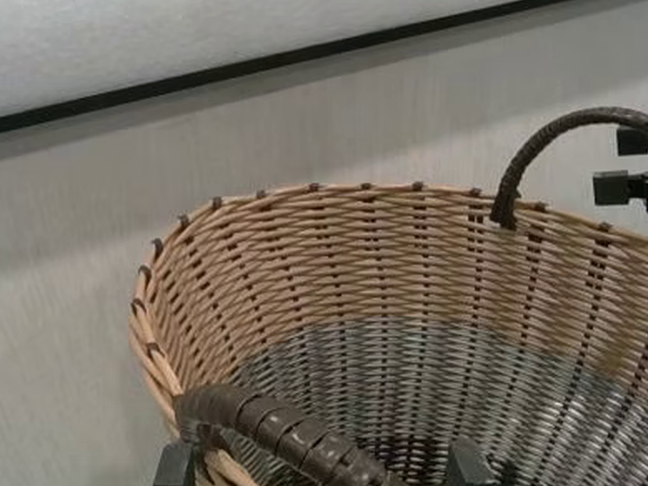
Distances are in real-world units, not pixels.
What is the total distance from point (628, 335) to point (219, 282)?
0.283m

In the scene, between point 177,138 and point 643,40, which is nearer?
point 177,138

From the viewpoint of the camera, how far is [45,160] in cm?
48.5

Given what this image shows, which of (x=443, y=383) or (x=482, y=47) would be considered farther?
(x=482, y=47)

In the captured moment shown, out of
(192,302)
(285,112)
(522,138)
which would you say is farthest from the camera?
(522,138)

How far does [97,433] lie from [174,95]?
32.6cm

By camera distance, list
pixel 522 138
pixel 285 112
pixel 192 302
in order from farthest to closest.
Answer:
pixel 522 138, pixel 285 112, pixel 192 302

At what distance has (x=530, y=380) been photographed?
0.501 m

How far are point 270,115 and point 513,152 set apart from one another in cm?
32.0

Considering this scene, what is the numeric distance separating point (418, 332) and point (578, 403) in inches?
5.01

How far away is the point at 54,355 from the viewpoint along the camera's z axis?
549 mm

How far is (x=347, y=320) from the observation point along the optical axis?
20.67 inches

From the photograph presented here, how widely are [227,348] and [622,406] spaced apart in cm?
27.8

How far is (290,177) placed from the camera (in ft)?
1.999

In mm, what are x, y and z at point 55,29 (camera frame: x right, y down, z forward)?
(-181, -144, 433)

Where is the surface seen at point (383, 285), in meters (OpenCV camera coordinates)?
(0.047, 0.034, 0.521)

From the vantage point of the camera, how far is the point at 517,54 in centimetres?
70.1

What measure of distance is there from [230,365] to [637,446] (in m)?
0.285

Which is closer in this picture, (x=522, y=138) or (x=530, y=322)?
(x=530, y=322)

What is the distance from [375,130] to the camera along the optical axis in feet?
2.099

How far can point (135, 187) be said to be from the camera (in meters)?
0.531

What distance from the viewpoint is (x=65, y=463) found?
0.600m

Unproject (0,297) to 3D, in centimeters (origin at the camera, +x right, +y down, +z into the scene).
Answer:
(-25.9, 4.3, 50.5)
